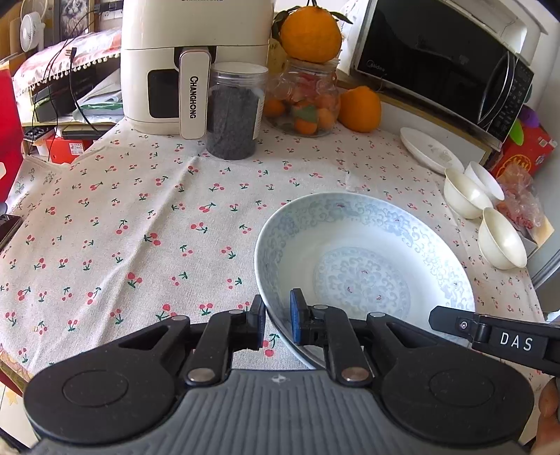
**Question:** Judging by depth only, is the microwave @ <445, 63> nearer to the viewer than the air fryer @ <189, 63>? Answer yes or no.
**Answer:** no

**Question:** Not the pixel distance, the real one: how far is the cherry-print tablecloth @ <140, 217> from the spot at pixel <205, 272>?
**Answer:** 95 mm

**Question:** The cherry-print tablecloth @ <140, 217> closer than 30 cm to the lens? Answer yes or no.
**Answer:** yes

